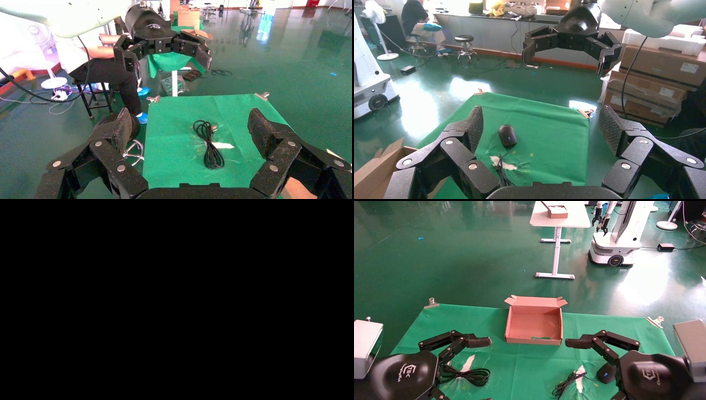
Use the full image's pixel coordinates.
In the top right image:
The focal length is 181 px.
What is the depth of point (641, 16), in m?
0.473
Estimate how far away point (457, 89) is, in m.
2.436
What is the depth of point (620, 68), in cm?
182.1
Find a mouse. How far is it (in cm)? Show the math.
Position in the image: (507, 136)
Opposite edges: (504, 124), (510, 146)
Apparent size = sqrt((510 - 504)^2 + (146 - 124)^2) = 23 px
Actual size: about 8.4 cm
Distance from the camera = focal length * actual size / apparent size = 181 * 8.4 / 23 = 66.1 cm
